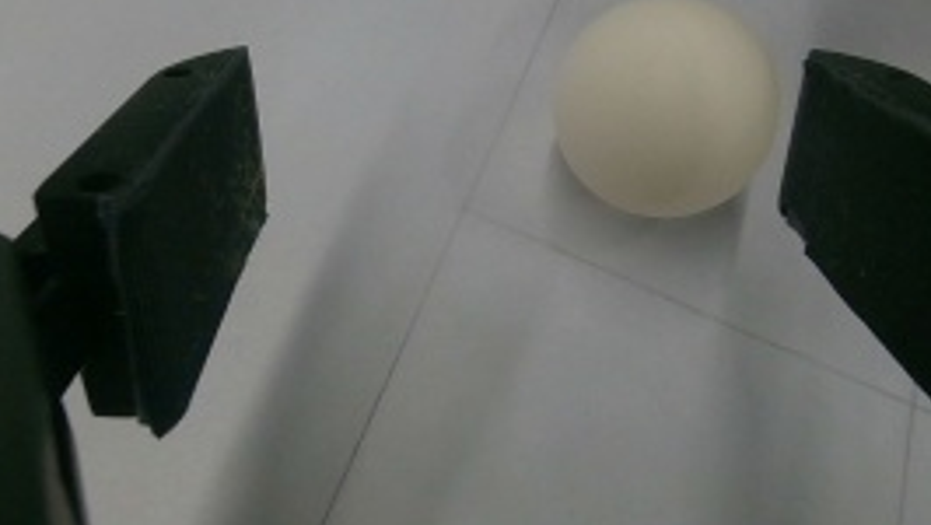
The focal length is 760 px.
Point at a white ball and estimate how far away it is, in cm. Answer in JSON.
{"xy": [670, 99], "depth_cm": 12.1}
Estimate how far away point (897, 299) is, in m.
0.09
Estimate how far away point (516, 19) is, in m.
0.17
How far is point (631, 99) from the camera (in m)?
0.12
